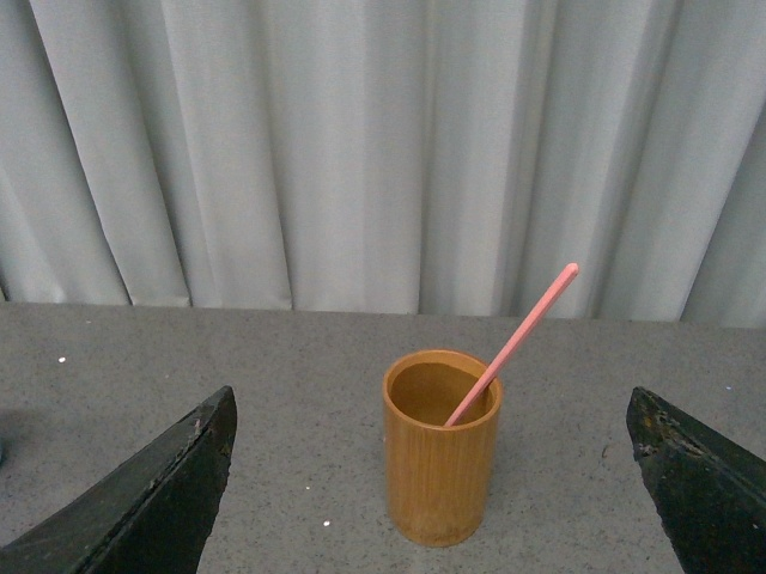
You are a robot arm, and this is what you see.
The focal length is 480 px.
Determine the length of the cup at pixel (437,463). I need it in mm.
Tip to tip, the cup at pixel (437,463) measures about 149mm.
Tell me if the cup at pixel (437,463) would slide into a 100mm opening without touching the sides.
Yes.
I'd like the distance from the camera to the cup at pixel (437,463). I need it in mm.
The cup at pixel (437,463) lies at roughly 311mm from the camera.
